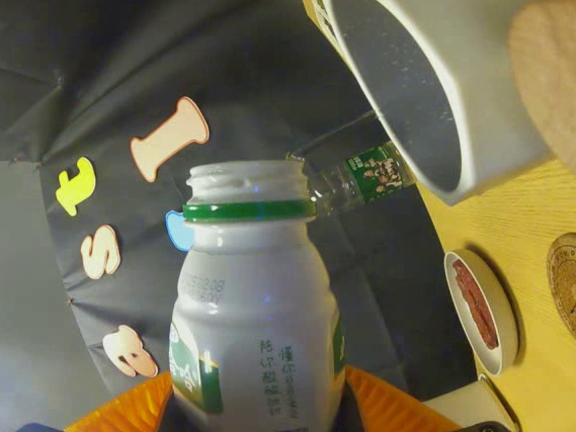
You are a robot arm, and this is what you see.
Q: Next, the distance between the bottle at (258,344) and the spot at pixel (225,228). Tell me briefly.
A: roughly 1.5 inches
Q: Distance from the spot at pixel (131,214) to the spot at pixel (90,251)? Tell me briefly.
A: Estimated: 11.5 inches.
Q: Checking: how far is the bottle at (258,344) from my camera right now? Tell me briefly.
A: It's roughly 3.2 inches from the lens.
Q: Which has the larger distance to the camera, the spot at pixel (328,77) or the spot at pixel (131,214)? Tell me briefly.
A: The spot at pixel (131,214) lies farther out.
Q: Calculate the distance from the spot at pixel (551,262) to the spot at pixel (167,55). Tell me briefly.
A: That's roughly 43.5 inches.
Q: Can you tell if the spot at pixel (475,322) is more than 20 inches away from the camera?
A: No
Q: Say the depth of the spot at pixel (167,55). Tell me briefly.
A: 35.2 inches, roughly.
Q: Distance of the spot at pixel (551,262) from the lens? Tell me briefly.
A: Roughly 7.2 inches.
